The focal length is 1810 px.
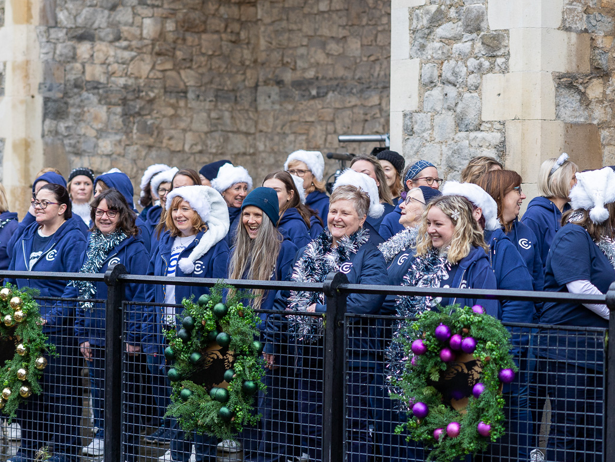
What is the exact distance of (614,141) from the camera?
15755 millimetres

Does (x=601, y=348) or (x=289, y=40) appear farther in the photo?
(x=289, y=40)

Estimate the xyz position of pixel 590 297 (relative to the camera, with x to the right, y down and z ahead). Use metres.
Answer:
(1.07, 0.25, 6.87)

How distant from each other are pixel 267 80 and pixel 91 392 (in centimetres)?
1634

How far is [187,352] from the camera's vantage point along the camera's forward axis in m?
8.69

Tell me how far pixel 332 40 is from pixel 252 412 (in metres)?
16.6

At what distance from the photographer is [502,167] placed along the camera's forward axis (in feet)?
40.1

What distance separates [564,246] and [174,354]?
1985 mm

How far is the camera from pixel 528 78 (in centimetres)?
1486

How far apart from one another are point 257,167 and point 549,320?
17409 mm

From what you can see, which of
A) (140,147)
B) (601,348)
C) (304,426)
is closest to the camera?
(601,348)

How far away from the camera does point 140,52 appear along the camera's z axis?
23654mm

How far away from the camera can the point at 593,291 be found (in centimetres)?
877

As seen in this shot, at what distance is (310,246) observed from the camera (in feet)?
31.5

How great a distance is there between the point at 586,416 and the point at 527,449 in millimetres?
309

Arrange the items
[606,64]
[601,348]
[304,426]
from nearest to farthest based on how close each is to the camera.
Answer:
[601,348]
[304,426]
[606,64]

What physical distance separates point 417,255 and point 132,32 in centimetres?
1507

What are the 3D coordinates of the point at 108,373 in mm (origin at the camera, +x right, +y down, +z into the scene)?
(-1017, 728, 9242)

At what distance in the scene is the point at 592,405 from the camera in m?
7.68

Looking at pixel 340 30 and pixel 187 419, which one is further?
pixel 340 30

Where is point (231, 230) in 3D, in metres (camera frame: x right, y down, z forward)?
(-0.49, 0.00, 11.73)

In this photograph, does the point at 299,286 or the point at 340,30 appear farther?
the point at 340,30

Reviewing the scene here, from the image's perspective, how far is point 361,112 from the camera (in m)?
24.3
